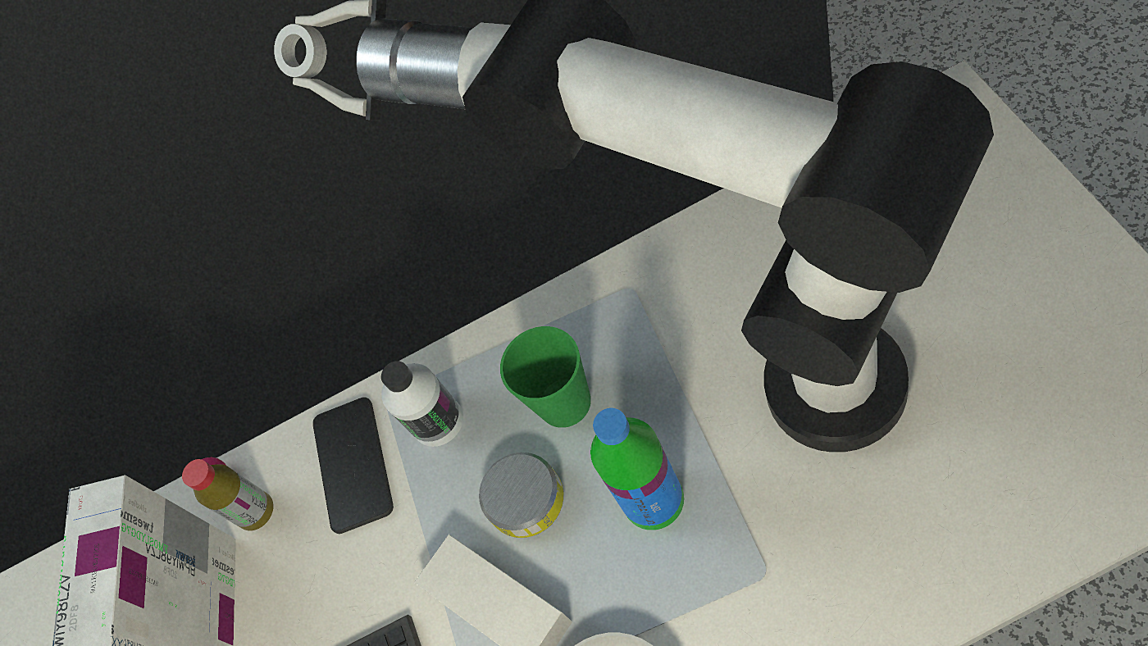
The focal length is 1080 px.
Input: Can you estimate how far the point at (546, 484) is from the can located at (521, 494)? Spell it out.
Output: One inch.
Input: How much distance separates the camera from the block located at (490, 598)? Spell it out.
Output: Forty-two inches.
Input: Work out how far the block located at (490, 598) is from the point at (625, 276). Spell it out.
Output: Sixteen inches.
